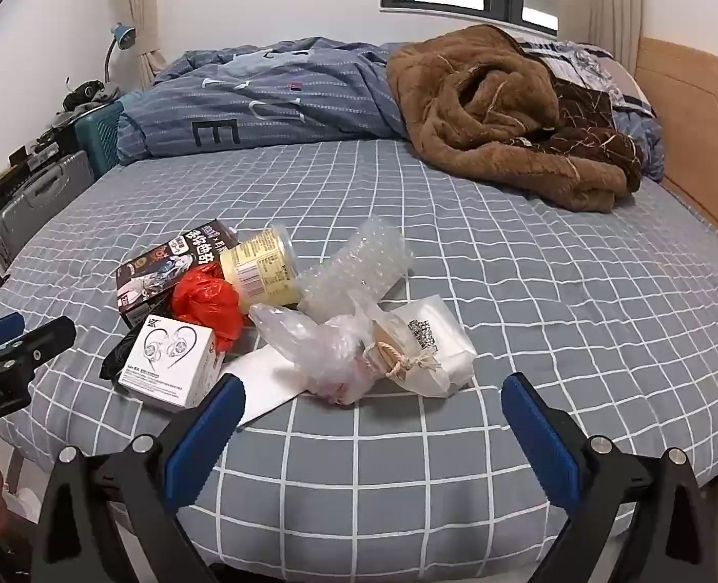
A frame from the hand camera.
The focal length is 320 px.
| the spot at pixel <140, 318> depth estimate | 27.8 cm |
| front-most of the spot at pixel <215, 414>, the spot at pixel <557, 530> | the spot at pixel <215, 414> |
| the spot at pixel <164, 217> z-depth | 50.2 cm |
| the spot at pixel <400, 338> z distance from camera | 20.0 cm |
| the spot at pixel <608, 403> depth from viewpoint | 21.3 cm |
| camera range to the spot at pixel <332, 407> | 23.3 cm |
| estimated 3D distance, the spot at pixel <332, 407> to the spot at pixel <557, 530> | 21.1 cm |
